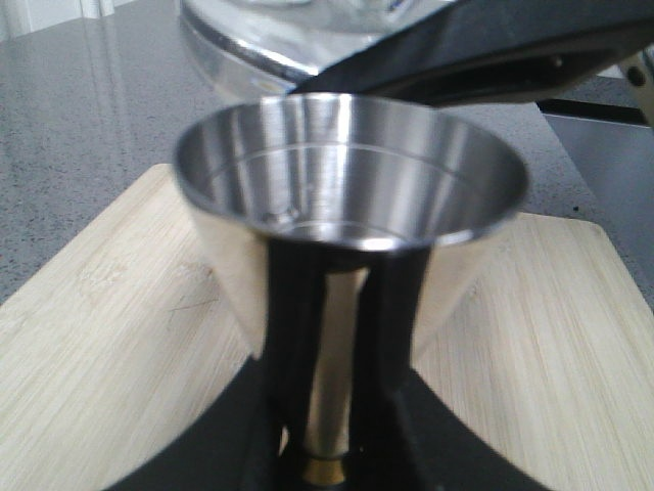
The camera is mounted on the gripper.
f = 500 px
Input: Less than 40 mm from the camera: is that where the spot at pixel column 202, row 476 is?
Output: Nope
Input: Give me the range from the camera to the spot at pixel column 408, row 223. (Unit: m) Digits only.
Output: 0.086
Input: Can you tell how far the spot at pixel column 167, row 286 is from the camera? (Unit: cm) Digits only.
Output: 22.5
